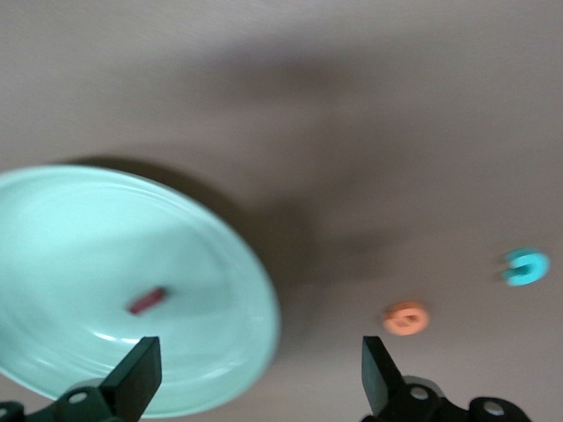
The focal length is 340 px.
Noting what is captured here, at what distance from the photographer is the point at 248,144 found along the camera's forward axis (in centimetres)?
18.1

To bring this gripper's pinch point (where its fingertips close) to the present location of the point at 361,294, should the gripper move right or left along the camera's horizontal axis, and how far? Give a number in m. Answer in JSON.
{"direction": "right", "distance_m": 0.063}

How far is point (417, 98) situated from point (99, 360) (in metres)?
0.269

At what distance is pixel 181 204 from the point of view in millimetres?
170

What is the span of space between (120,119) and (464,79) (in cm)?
17.5

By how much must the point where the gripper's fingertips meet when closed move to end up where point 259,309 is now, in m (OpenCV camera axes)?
(-0.005, -0.004, 0.045)

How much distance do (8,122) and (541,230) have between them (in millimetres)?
308

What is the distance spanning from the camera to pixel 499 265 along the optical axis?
0.220m

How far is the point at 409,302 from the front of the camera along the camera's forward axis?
0.764 feet

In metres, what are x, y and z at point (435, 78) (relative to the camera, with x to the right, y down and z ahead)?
(0.075, -0.067, 0.167)

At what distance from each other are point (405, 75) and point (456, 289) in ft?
0.479

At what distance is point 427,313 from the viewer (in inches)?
9.38

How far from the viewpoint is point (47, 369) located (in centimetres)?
23.5

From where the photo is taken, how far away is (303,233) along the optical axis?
0.207m

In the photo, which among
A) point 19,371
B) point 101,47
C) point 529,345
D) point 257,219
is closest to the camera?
point 101,47

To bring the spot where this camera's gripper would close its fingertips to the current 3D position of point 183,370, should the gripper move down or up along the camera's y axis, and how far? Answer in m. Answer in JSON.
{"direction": "down", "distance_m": 0.051}

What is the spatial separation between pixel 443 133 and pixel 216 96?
120 millimetres

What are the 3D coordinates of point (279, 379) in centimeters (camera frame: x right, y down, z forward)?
(-0.4, 13.0, 26.8)

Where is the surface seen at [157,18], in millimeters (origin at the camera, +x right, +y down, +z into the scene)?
(-58, -90, 154)

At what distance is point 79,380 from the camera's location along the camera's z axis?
0.243 metres

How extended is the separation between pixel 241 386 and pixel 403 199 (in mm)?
168

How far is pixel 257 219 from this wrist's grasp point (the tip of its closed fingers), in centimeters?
7.0

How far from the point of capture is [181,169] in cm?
18.7

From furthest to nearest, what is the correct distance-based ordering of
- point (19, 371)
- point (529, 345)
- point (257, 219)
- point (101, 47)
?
point (529, 345), point (19, 371), point (257, 219), point (101, 47)

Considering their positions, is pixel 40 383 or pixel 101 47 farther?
pixel 40 383

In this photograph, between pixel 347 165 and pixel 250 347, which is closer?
pixel 347 165

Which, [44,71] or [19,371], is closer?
[44,71]
